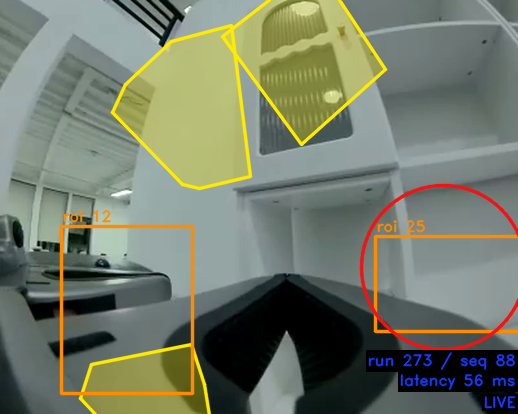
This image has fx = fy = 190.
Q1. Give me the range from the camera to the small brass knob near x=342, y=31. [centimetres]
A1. Approximately 30 cm.

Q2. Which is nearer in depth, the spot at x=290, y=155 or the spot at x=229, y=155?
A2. Looks like the spot at x=290, y=155.

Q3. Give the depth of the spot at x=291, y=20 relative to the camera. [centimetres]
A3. Roughly 38 cm from the viewpoint.

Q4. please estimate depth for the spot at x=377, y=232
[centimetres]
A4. Maybe 47 cm.

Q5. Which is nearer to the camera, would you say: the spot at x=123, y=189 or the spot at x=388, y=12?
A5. The spot at x=388, y=12 is the nearer one.

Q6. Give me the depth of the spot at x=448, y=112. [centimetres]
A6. About 37 cm from the camera.

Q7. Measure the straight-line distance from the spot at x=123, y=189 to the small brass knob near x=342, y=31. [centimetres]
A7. That's roughly 607 cm.

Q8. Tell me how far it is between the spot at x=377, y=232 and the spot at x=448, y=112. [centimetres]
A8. 43 cm

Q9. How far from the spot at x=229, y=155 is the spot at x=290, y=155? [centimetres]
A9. The distance is about 52 cm.

